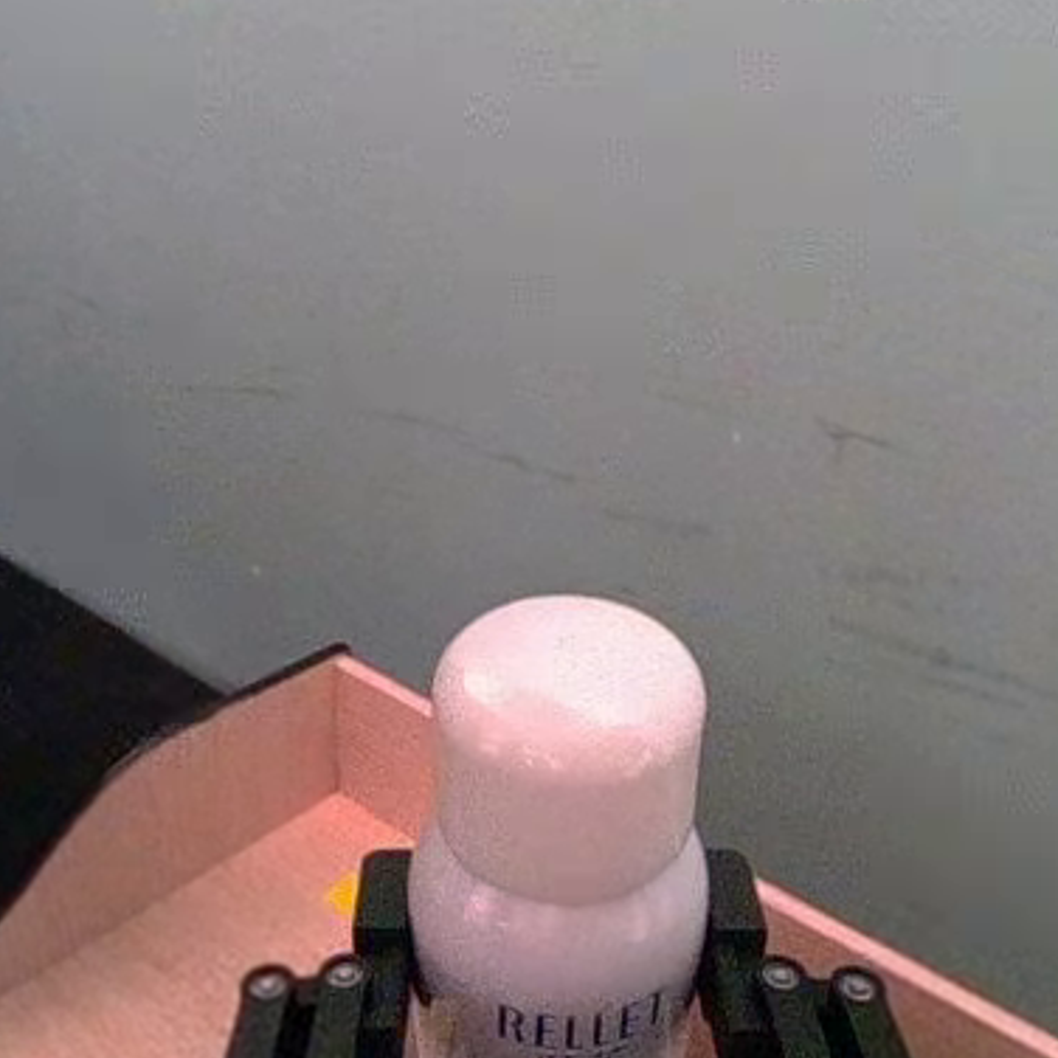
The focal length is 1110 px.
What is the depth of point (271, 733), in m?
0.344
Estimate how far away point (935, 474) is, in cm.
31.1
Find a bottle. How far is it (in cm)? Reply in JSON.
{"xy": [555, 873], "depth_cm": 13.1}
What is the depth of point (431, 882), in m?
0.142
